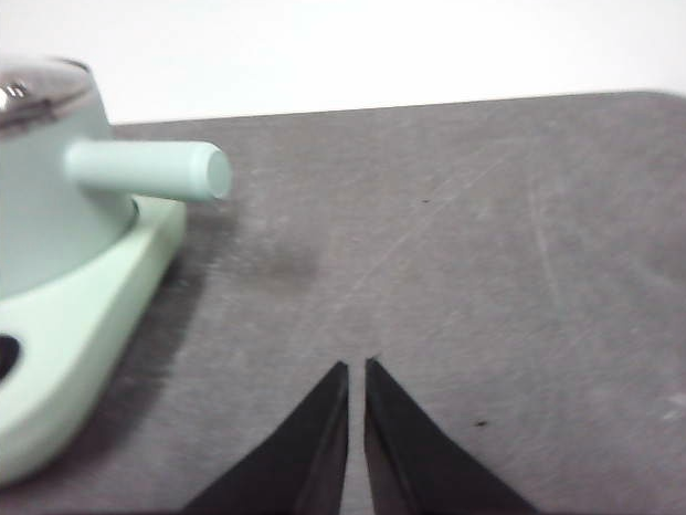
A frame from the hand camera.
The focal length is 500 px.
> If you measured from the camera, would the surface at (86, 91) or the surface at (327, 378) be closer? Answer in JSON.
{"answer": "surface at (327, 378)"}
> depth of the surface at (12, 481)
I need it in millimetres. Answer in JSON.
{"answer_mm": 243}
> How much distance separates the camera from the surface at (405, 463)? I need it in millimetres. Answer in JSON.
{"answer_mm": 76}
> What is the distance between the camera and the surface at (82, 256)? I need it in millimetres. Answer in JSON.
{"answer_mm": 291}
